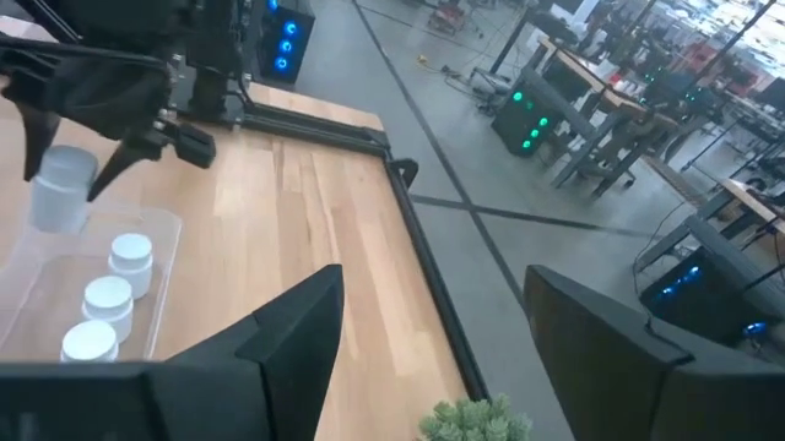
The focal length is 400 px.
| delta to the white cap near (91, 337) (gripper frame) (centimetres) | 26.9 to the left, 16.0 down, 18.3 forward |
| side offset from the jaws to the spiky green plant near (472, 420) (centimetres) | 6.8 to the right |
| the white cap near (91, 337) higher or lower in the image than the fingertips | lower |
